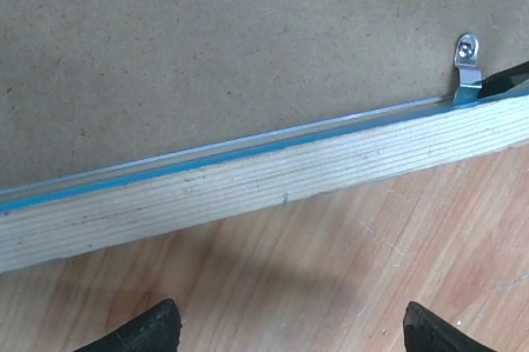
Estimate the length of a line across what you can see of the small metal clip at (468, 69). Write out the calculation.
True span ≈ 2.0 cm
Edges: (468, 33), (468, 101)
Apparent span = 101 − 33 = 68 px
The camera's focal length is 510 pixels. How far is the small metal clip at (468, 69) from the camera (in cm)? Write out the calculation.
Distance = focal length × true span ÷ apparent span = 510 × 2.0 ÷ 68 = 15.0 cm
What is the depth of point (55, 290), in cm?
13.8
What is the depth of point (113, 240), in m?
0.13
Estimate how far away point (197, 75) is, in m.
0.13
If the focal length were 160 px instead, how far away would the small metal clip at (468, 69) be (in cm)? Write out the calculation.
Distance = focal length × true span ÷ apparent span = 160 × 2.0 ÷ 68 = 4.7 cm
